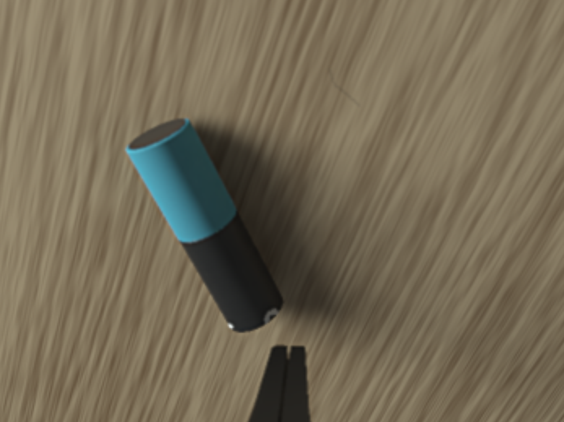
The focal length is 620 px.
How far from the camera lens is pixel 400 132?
136 mm

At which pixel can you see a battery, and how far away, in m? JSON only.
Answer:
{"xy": [207, 223], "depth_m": 0.135}

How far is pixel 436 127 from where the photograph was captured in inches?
5.29

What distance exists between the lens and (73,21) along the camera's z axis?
0.430 ft

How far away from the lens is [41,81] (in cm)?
13.8

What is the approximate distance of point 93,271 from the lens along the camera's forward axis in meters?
0.16

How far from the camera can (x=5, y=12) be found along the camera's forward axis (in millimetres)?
131

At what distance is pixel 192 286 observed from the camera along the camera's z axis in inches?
6.34

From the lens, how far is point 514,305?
0.16 meters
